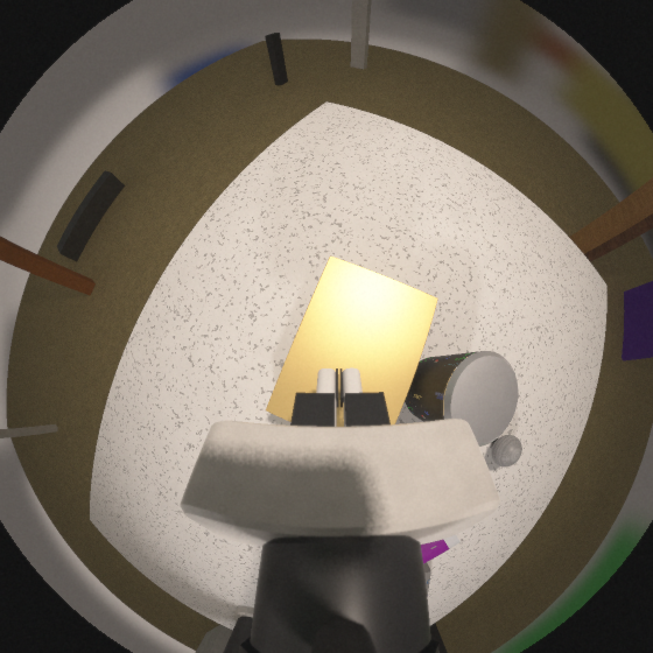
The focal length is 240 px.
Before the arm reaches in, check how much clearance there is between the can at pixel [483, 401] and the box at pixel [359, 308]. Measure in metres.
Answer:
0.006
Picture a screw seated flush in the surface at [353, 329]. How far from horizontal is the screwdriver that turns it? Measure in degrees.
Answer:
90
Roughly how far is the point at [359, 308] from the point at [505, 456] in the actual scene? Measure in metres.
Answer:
0.250
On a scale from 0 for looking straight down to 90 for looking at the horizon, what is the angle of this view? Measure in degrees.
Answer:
9
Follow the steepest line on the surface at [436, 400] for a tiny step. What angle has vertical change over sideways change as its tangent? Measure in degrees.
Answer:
90
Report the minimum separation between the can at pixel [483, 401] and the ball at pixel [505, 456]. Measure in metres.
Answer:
0.082
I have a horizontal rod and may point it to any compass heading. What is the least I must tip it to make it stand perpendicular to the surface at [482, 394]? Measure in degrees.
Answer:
90
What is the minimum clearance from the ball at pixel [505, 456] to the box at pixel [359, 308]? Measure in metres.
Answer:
0.155
